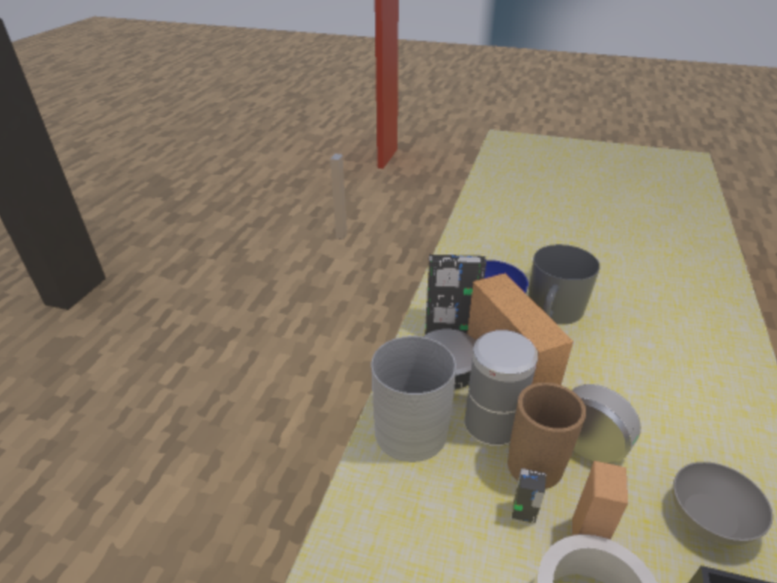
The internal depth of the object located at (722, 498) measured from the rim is 1.1 inches.
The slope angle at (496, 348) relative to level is 0 degrees.
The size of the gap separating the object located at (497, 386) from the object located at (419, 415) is 0.8 inches.
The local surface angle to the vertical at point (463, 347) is 90 degrees.
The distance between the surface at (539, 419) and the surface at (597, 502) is 5.4 inches.
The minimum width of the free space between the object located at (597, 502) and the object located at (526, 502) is 1.4 inches.
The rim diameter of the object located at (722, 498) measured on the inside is 3.3 inches.
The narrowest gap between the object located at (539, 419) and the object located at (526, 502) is 0.7 inches.
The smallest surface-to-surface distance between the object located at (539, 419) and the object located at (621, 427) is 0.4 inches.
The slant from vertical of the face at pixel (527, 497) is 0 degrees.
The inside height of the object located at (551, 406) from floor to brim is 3.7 inches.
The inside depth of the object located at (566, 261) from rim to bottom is 2.9 inches.
